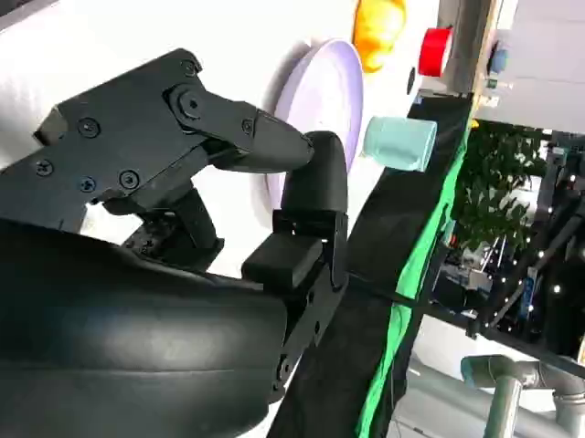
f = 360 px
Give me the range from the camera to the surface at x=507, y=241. 429.6 centimetres.
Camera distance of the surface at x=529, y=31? 188.4 centimetres.
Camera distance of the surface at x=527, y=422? 132.1 centimetres.
